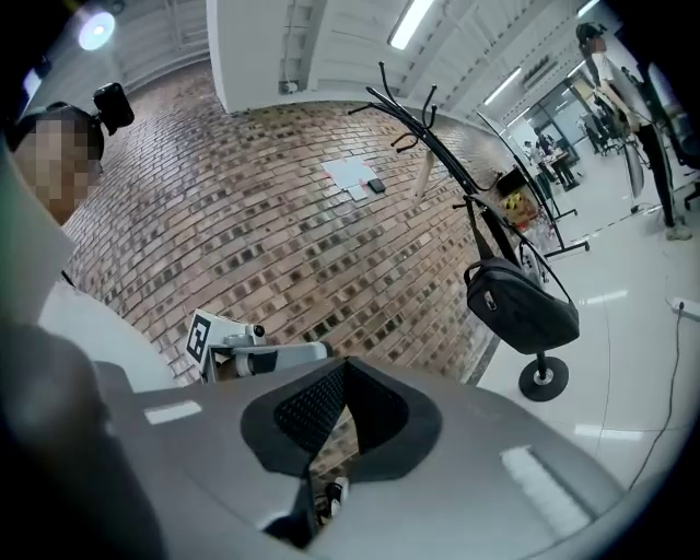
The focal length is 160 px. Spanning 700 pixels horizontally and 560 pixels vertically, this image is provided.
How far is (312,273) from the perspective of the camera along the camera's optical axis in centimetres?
68.5

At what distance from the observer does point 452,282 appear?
0.933 metres

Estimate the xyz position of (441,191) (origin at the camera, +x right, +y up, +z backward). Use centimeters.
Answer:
(70.9, 67.5, -111.6)

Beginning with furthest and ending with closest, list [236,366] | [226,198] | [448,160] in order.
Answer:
[226,198]
[448,160]
[236,366]

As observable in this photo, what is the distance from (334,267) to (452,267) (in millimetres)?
761

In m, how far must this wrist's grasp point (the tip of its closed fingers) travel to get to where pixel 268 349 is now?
0.095

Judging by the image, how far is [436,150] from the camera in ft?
1.683

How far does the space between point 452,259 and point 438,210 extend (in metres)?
0.366

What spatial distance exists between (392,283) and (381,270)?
0.278 ft

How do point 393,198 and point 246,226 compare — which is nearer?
point 246,226

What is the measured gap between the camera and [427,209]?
100.3cm

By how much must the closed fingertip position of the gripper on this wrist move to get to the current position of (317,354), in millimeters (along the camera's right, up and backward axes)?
(-26, -23, -47)

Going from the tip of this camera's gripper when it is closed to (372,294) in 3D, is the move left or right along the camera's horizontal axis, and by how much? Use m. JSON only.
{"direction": "right", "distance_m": 0.107}

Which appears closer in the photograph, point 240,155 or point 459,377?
point 240,155

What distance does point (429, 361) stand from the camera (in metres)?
0.774

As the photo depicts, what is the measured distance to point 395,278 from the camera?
2.651 feet

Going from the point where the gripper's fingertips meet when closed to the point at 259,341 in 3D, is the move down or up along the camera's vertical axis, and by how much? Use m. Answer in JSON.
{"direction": "down", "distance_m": 0.037}

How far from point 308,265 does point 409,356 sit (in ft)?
2.114

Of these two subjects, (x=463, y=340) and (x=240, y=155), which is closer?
(x=240, y=155)

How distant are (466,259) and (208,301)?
148.5 cm

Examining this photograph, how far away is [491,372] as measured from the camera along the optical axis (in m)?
0.843

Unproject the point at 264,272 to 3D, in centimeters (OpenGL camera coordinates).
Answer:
(-35.0, 2.0, -62.4)

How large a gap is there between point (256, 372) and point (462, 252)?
1279mm

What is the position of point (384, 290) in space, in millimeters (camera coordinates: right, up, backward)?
(160, -59, -775)

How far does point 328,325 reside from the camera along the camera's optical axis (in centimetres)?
65.9

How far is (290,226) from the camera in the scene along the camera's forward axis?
2.294ft

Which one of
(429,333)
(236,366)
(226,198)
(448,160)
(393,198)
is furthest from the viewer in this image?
(393,198)
